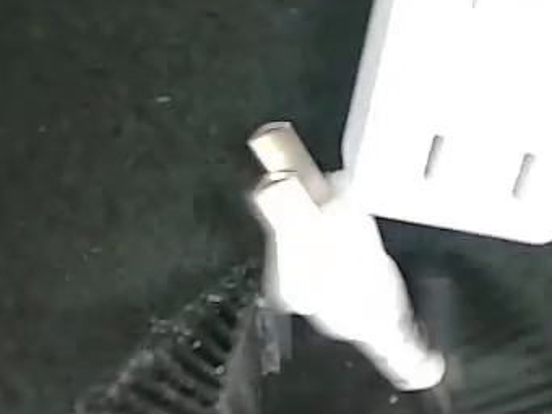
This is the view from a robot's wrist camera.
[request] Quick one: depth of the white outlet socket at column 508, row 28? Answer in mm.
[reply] about 88 millimetres
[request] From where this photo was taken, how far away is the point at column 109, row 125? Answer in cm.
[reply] about 11.2 centimetres
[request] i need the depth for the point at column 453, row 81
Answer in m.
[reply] about 0.091 metres
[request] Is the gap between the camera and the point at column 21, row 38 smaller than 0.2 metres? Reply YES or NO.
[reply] YES
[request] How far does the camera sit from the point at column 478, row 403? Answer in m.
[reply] about 0.091 metres
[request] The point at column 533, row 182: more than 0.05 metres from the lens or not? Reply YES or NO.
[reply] YES
